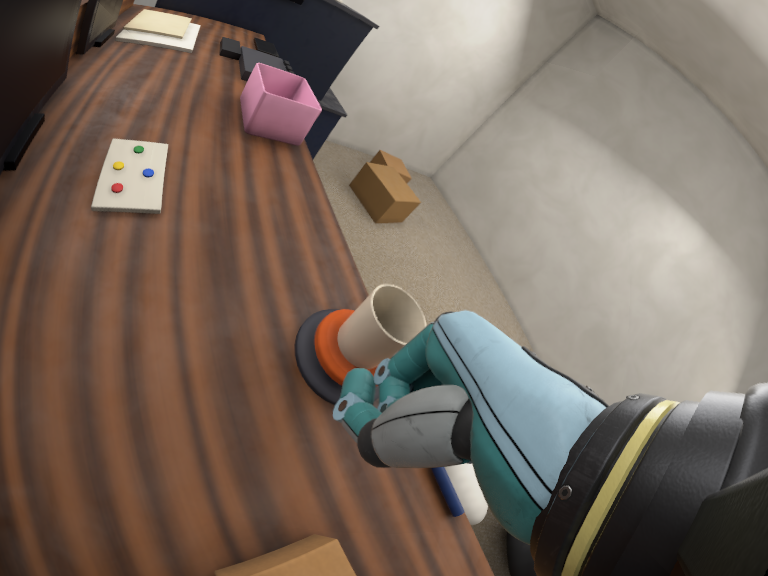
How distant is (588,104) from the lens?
1.938m

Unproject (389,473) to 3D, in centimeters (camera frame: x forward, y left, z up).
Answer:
(29.9, -0.6, -20.2)

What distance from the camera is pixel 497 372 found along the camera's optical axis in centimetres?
8.9

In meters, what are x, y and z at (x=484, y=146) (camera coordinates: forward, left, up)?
(2.724, -0.977, 1.376)

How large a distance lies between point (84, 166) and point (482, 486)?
0.488m

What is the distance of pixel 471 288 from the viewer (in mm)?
2321

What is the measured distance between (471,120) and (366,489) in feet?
10.163

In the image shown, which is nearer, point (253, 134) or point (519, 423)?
point (519, 423)

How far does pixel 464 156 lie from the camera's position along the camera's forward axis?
9.498 feet

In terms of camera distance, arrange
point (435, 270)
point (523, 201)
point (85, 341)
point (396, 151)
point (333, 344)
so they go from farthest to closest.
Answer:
point (396, 151) → point (523, 201) → point (435, 270) → point (333, 344) → point (85, 341)

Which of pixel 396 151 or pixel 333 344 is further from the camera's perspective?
pixel 396 151

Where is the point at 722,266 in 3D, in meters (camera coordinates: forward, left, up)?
(1.275, -2.404, 0.153)

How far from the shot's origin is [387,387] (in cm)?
15.2

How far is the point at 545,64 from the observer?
214.8cm

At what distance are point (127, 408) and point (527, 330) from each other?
2.732m

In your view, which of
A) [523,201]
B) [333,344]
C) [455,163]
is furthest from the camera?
[455,163]

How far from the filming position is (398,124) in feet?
7.895

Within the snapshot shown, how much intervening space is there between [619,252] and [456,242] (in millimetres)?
1381

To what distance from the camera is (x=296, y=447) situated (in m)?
0.260

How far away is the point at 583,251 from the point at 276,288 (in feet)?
8.119

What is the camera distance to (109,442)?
6.18 inches

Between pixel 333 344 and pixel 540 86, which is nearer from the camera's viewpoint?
pixel 333 344

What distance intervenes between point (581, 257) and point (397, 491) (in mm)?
2454
